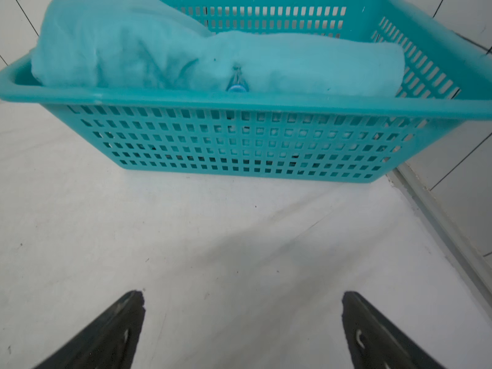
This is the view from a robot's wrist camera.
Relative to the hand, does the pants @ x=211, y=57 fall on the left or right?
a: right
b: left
b
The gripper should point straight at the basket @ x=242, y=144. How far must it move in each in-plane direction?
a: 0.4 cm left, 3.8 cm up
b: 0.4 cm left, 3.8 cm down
a
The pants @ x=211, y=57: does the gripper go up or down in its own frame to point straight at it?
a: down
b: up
b
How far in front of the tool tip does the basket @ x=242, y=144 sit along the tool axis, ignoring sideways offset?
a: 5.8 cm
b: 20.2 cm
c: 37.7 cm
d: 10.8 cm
d
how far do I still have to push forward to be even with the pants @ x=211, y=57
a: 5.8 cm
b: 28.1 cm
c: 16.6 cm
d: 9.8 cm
d
